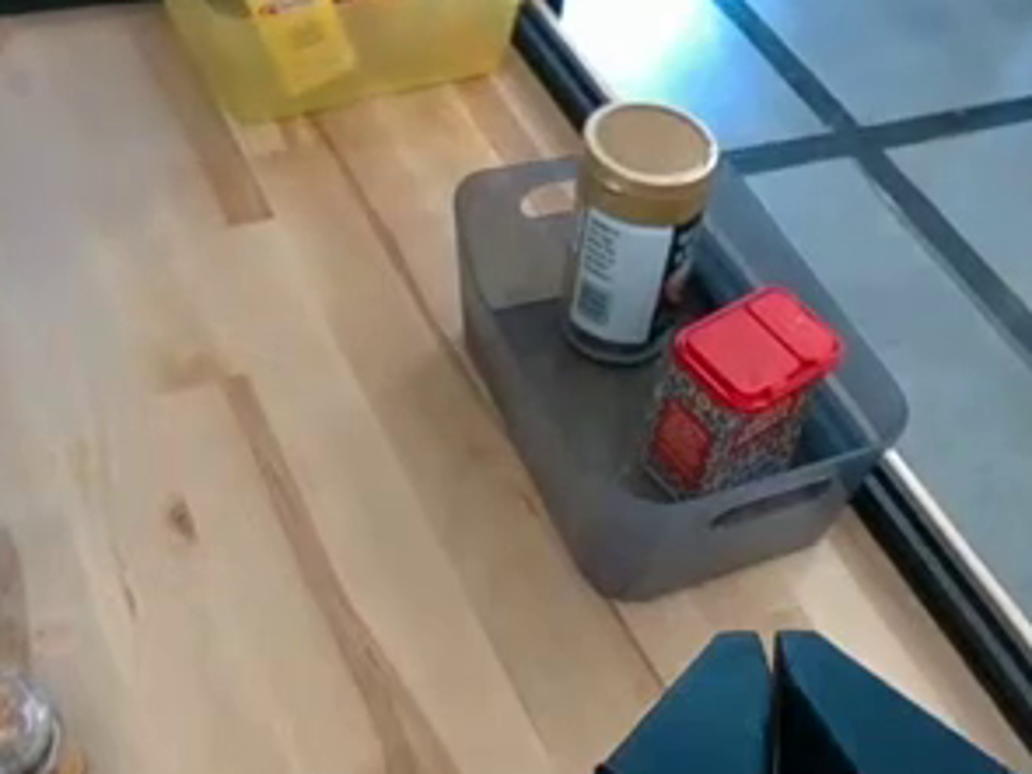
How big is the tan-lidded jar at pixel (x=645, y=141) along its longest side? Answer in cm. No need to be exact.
12 centimetres.
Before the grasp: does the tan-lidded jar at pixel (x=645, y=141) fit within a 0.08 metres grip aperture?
Yes.
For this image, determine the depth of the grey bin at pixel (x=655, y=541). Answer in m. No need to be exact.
0.45 metres.
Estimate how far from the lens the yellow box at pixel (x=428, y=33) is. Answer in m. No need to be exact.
0.64 metres.
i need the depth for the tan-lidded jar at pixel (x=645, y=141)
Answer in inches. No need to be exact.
19 inches.
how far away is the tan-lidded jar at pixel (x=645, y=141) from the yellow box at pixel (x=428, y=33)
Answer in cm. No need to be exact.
23 centimetres.
